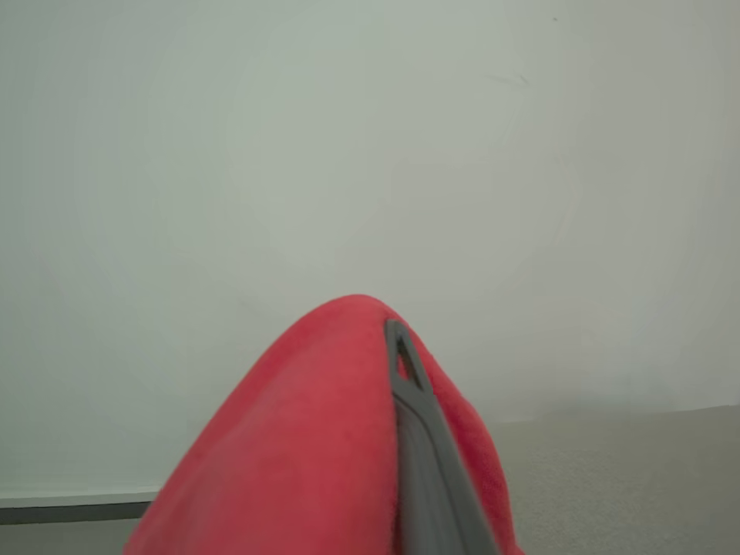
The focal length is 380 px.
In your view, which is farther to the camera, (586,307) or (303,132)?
(586,307)

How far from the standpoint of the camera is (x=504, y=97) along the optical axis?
1.961 feet

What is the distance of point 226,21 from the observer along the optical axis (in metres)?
0.51

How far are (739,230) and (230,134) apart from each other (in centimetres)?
99.5

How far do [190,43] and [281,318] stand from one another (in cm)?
39.6

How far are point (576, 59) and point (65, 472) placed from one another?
1084mm

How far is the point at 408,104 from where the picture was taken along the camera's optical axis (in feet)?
1.89

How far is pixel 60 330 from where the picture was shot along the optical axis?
56.2 centimetres

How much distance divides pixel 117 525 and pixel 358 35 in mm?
900

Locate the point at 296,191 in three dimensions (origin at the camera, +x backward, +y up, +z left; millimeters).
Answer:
(-579, 128, 110)

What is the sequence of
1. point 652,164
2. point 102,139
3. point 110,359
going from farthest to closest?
point 652,164
point 110,359
point 102,139

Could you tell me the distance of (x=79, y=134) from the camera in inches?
20.11

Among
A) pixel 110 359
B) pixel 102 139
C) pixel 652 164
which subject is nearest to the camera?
pixel 102 139

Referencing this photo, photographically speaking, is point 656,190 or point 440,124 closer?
point 440,124

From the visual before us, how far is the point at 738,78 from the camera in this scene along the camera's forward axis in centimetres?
65.5

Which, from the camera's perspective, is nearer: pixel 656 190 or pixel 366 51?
pixel 366 51

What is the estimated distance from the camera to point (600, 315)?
73.6 cm

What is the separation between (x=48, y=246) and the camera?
1.749 ft

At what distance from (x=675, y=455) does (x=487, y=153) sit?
493mm

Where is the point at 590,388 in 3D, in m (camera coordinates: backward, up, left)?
(-0.785, -0.243, -0.481)

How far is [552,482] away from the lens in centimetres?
36.7

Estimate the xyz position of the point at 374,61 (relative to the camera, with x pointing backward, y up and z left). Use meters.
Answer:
(-0.554, 0.306, -0.006)

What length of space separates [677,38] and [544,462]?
2.367 feet
